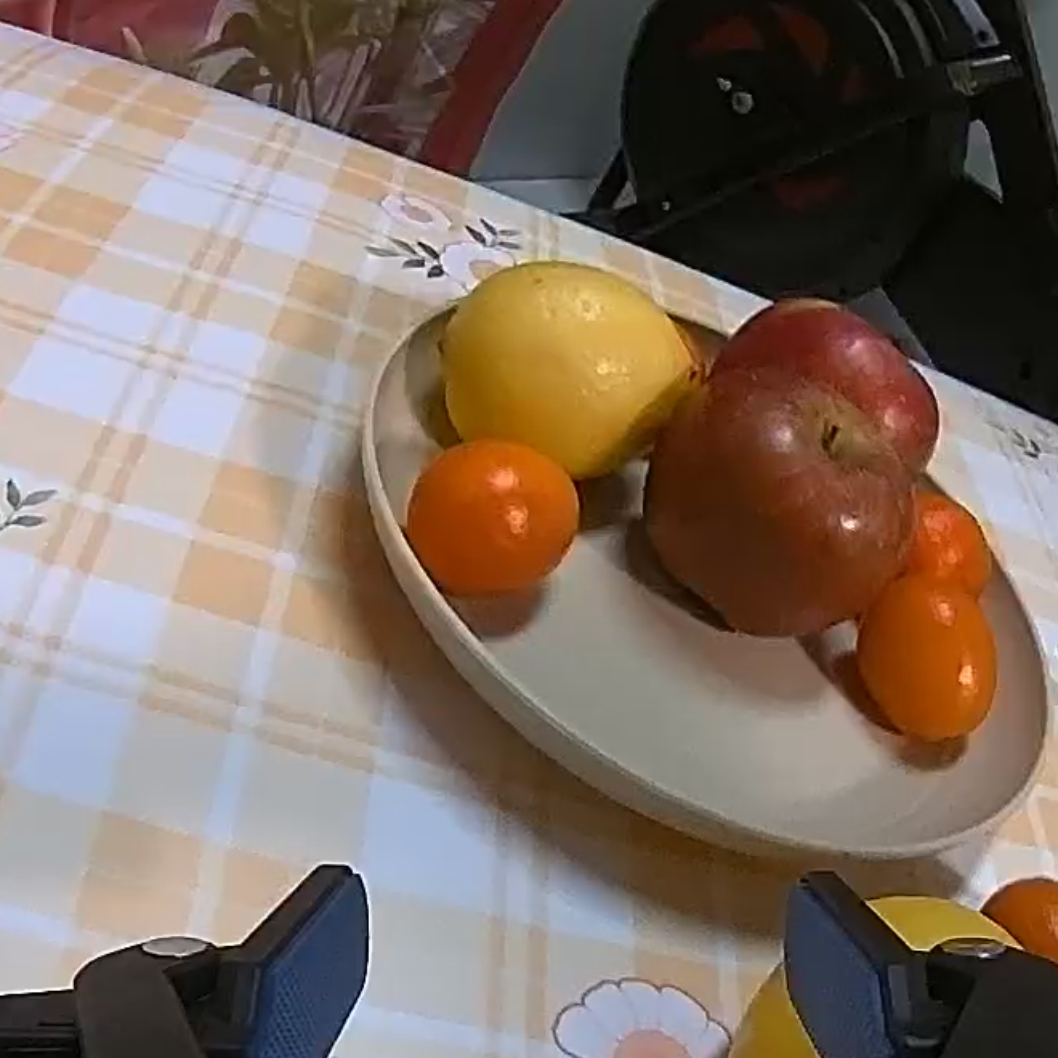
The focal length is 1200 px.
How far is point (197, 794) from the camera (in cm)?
21.6
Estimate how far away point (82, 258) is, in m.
0.311
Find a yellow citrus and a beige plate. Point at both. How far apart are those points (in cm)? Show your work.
Yellow citrus: pixel (566, 361), depth ≈ 28.1 cm
Beige plate: pixel (726, 738), depth ≈ 28.0 cm
Difference across the image ≈ 9.7 cm
Depth difference = 28.1 - 28.0 = 0.1 cm
Straight-line distance = √(difference across the image² + depth difference²) = √(9.7² + 0.1²) = 9.7 cm
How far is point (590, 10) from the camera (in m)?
1.434
